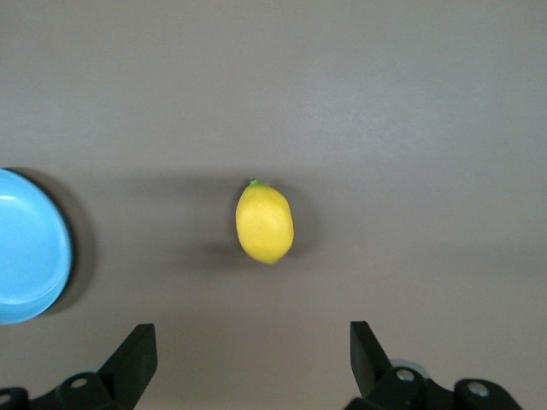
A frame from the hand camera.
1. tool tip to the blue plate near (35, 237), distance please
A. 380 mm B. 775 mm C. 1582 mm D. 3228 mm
A
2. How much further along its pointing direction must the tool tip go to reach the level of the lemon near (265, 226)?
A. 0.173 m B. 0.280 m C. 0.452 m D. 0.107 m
A
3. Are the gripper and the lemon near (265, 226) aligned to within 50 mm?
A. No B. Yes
B
